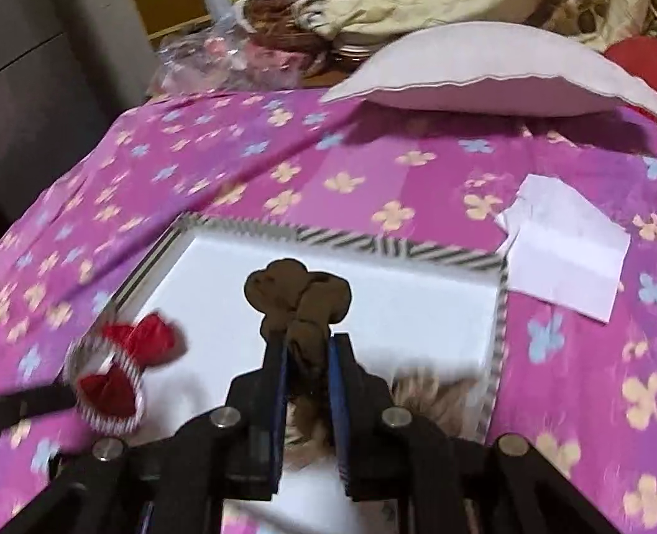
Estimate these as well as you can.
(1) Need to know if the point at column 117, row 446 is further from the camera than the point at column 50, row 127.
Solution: no
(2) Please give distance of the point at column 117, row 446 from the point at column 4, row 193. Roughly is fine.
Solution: approx. 1395 mm
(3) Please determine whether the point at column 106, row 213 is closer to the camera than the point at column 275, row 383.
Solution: no
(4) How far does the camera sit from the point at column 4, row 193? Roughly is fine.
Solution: approx. 928 mm
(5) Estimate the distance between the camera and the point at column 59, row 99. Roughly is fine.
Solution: approx. 1052 mm
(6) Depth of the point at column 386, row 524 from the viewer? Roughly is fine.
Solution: approx. 192 mm
